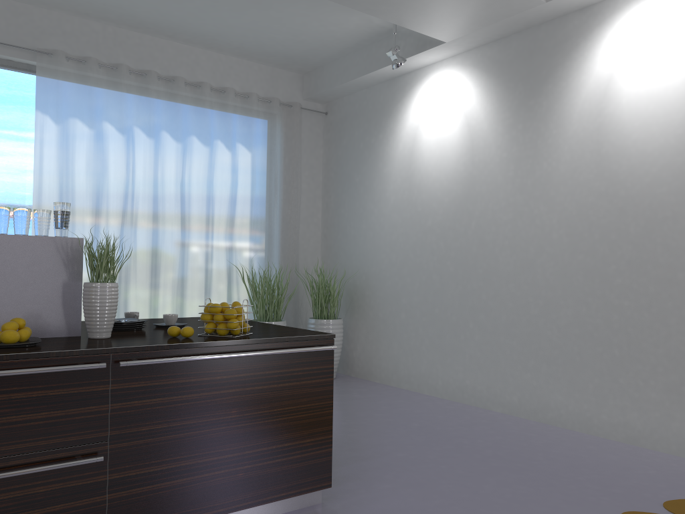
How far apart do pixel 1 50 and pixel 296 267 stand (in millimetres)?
3406

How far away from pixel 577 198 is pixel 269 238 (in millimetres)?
3389

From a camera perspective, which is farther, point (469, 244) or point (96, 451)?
point (469, 244)

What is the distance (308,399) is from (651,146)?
2.96m

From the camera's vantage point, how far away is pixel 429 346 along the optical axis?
5700mm

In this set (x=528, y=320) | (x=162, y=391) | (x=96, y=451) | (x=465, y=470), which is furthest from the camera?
(x=528, y=320)

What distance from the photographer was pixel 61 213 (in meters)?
2.67

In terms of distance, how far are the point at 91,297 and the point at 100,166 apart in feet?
11.1

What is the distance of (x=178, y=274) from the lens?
601 centimetres

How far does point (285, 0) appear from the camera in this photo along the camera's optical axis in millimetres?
5122

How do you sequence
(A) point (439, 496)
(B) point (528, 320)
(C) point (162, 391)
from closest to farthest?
(C) point (162, 391) < (A) point (439, 496) < (B) point (528, 320)

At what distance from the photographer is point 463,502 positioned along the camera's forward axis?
303 cm

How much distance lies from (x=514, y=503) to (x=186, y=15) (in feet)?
15.9

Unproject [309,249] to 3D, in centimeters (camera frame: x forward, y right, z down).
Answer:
(709, -40, -8)

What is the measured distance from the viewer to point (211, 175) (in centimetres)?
627

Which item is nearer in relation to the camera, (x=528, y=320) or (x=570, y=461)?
(x=570, y=461)

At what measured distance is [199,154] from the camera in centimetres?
618

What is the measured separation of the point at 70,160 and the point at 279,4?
7.77 feet

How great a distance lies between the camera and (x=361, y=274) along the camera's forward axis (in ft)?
21.5

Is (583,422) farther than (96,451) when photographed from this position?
Yes

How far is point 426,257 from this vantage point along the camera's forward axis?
5763mm

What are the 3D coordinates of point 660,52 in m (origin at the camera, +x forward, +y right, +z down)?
(4.05, 2.17, -1.39)

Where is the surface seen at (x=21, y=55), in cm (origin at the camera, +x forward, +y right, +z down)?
(526, -285, -178)
